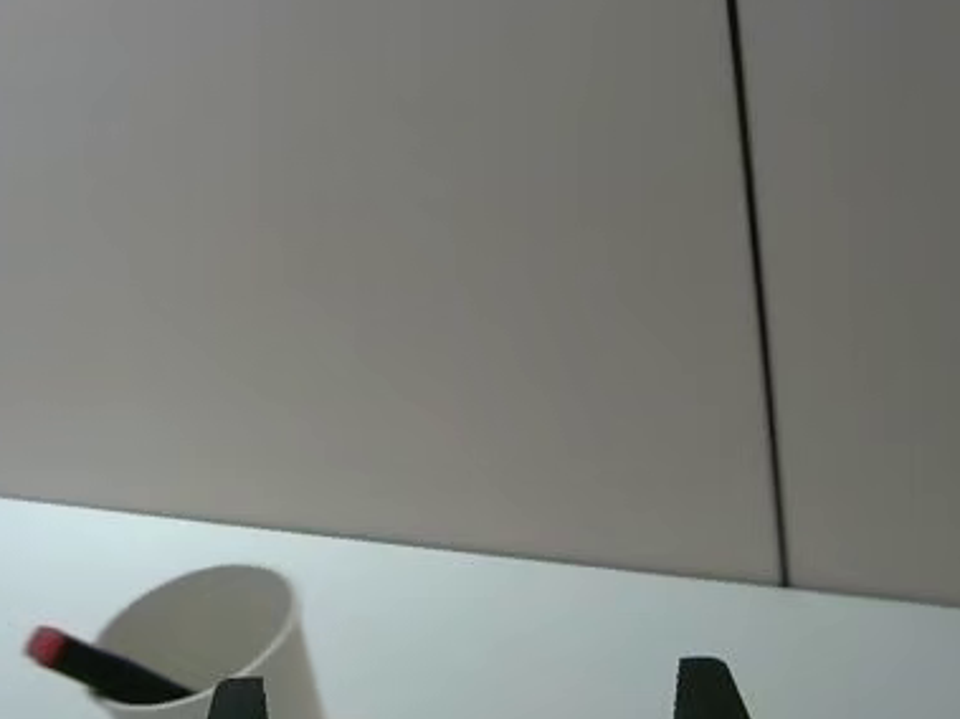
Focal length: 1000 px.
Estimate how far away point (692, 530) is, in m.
0.515
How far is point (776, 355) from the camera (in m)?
0.444
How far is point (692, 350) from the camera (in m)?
0.462
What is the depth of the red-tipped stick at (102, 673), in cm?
37.6
